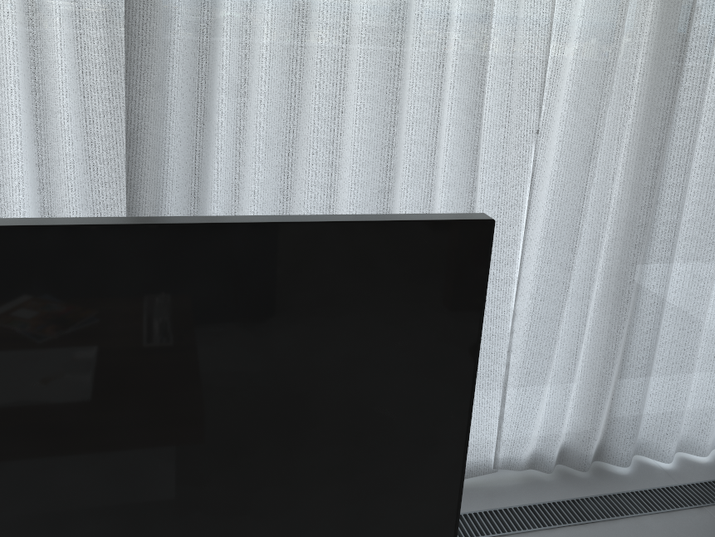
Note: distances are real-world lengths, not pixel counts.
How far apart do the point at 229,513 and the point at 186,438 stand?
3.1 inches

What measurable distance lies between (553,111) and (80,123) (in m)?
1.25

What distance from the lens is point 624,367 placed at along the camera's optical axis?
245cm

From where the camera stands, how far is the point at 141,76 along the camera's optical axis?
170 cm

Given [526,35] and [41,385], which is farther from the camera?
[526,35]

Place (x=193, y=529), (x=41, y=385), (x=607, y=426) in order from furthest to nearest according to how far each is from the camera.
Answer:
(x=607, y=426), (x=193, y=529), (x=41, y=385)

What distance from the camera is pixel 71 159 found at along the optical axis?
5.85 ft

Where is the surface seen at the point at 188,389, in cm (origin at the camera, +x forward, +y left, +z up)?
(55, 12, -9)

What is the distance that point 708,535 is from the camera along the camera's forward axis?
2.27m

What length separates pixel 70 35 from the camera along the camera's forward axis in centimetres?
166

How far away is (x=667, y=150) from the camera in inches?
86.9

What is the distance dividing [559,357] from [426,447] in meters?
1.83

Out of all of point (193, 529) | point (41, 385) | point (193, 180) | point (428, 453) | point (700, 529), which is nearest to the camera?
point (41, 385)

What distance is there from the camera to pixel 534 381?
233cm

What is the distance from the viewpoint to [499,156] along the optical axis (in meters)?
2.03

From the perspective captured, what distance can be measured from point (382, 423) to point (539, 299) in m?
1.73

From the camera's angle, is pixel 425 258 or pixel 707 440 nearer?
pixel 425 258

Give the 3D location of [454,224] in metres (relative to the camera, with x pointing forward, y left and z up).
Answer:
(0.56, -0.07, 0.03)

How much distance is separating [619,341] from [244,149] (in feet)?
4.35

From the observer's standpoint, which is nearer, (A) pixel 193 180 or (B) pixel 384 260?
(B) pixel 384 260

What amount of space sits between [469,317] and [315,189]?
1.38 meters

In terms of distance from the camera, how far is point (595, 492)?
7.95ft

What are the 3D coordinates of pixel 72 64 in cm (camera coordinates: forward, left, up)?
(168, 67, 48)
